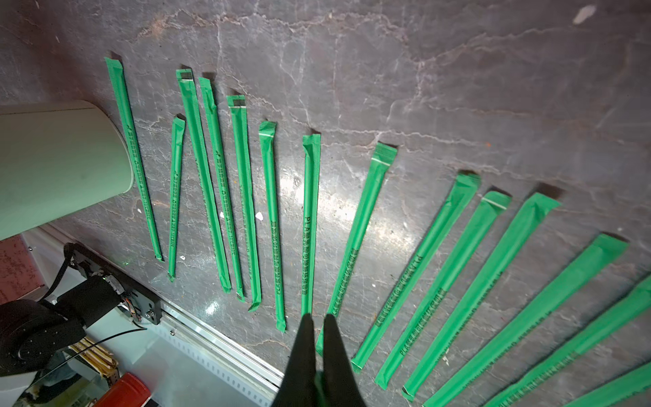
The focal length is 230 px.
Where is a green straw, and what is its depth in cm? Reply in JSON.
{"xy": [116, 71], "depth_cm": 21.6}
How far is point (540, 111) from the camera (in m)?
0.124
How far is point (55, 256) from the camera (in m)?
0.474
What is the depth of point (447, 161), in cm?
15.0
